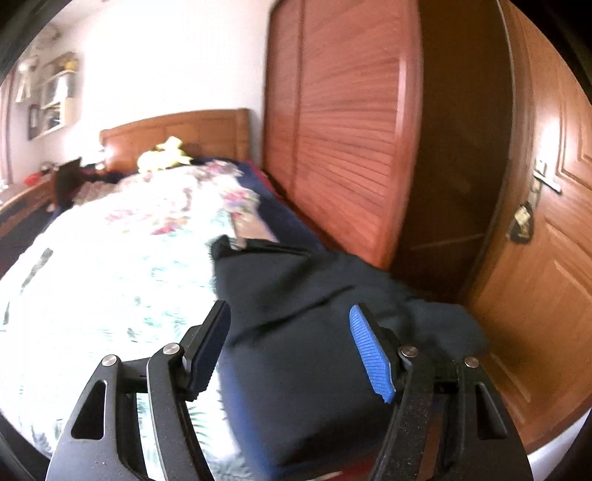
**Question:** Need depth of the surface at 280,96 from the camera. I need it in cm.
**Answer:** 113 cm

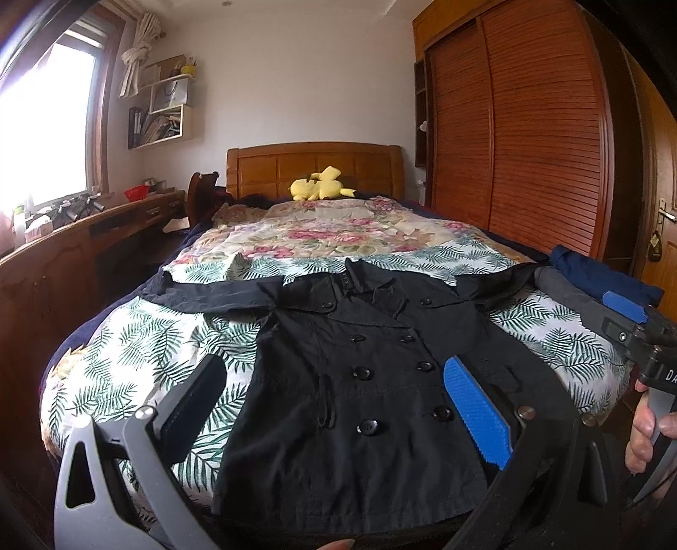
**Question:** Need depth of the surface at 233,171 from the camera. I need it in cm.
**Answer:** 183 cm

